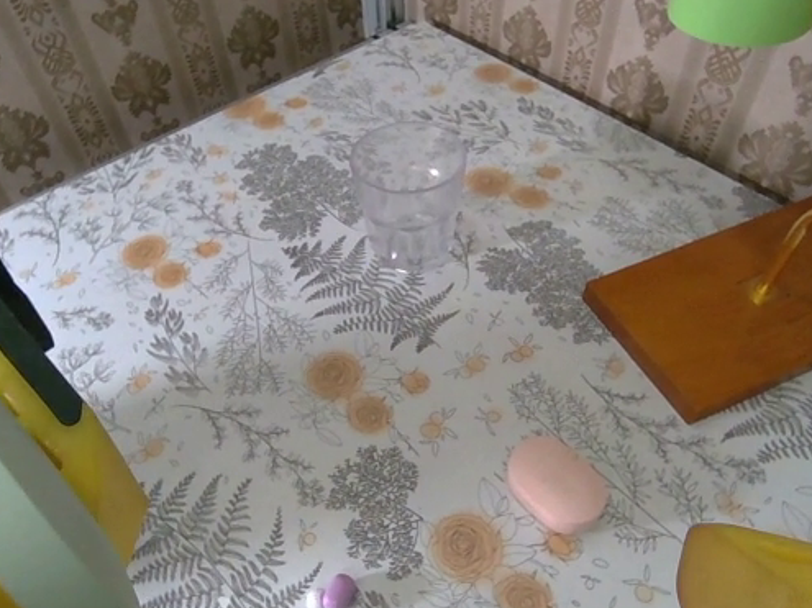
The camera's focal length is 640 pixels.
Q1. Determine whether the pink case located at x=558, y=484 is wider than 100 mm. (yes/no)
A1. No

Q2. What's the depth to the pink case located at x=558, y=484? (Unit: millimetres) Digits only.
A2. 361

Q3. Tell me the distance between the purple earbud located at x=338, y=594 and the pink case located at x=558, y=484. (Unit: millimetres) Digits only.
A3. 136

